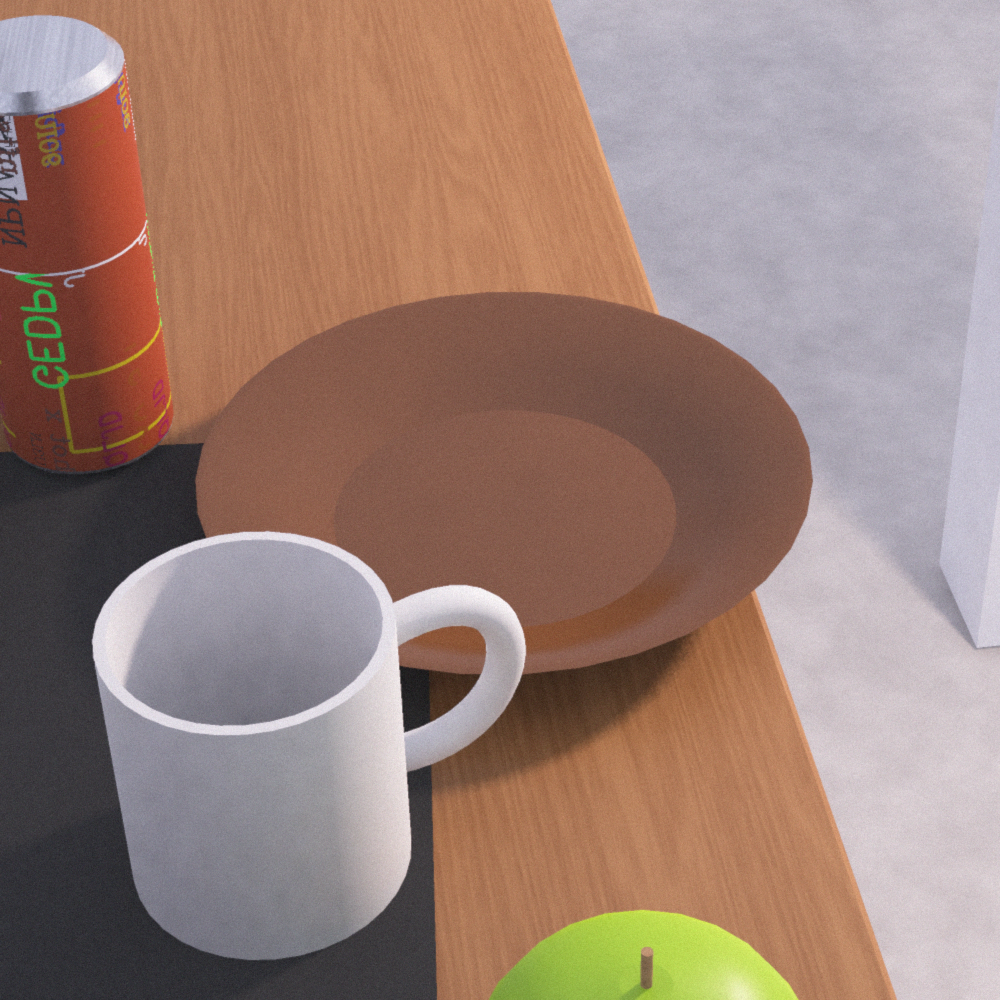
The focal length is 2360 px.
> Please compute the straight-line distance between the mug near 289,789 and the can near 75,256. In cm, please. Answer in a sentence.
Taking depth into account, the mug near 289,789 and the can near 75,256 are 20.4 cm apart.
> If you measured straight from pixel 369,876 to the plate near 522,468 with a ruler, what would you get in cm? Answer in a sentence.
The estimated distance from the plate near 522,468 to pixel 369,876 is 18.0 cm.
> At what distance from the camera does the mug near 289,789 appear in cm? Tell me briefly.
The scene depth at the mug near 289,789 is 54.3 cm.
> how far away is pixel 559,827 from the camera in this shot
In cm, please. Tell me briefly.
Pixel 559,827 is at a depth of 61.1 cm.
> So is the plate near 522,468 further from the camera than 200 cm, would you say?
no
